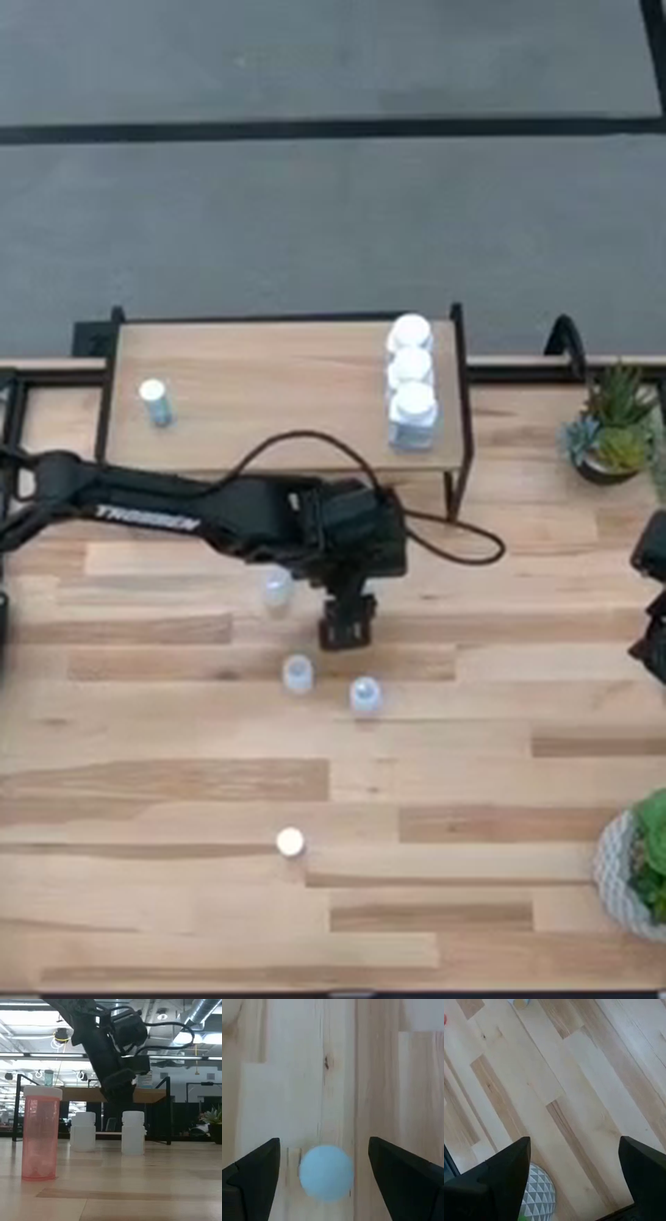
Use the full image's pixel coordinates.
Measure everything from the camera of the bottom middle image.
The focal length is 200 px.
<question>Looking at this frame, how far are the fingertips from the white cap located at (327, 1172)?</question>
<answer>0.6 inches</answer>
